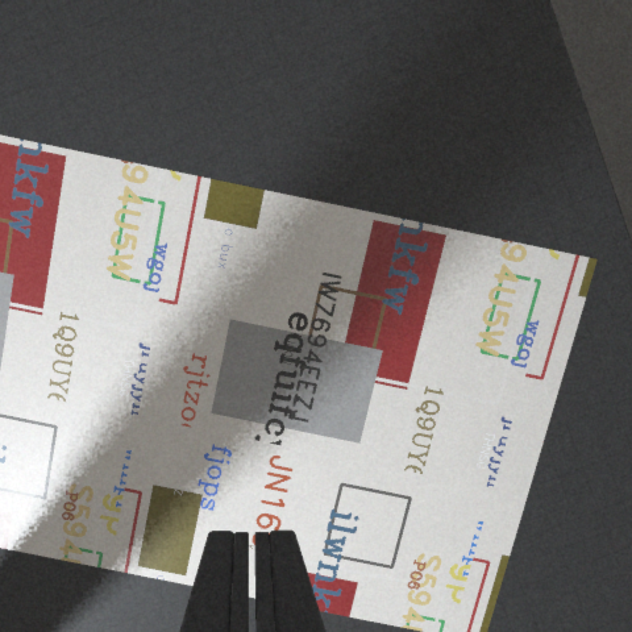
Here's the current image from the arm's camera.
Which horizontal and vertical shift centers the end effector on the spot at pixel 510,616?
Right by 13.9 cm; down by 14.3 cm
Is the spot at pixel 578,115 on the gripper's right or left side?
Right
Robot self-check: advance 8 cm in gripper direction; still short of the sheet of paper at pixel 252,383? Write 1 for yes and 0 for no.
1
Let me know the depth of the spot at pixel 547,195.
26.8 cm
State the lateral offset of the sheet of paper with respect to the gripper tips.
Right by 0.1 cm
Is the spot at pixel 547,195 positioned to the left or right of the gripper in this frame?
Right
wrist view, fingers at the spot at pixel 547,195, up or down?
Up
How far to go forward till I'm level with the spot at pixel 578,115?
18.1 cm
